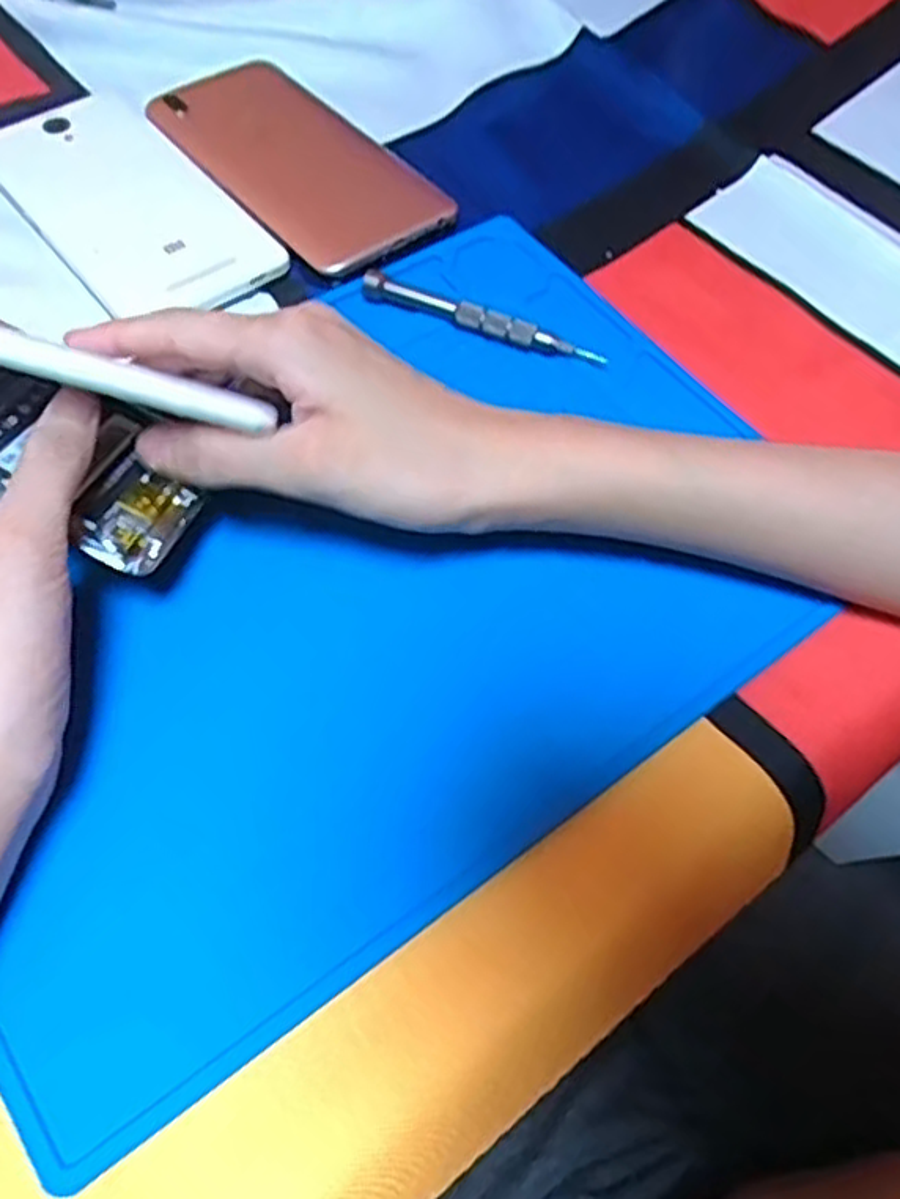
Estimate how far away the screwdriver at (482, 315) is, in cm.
37.8
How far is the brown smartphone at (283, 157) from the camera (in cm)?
42.7
